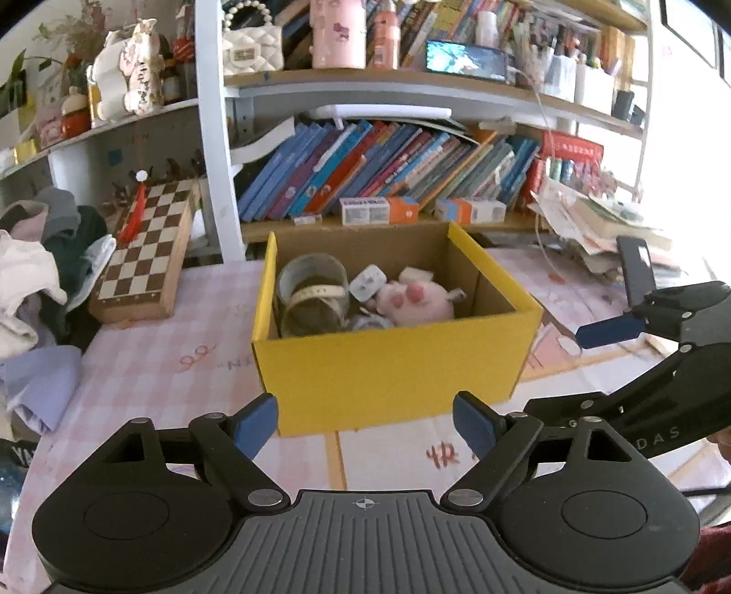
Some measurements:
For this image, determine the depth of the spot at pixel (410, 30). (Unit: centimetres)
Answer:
~46.2 cm
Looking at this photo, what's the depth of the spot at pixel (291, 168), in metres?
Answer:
~0.592 m
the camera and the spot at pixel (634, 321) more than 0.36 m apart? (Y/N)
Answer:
N
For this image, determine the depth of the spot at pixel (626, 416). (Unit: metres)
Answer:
~0.117 m
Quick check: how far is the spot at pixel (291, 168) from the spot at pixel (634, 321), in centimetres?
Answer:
~59.5 cm
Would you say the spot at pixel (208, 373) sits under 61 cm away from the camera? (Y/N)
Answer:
Y
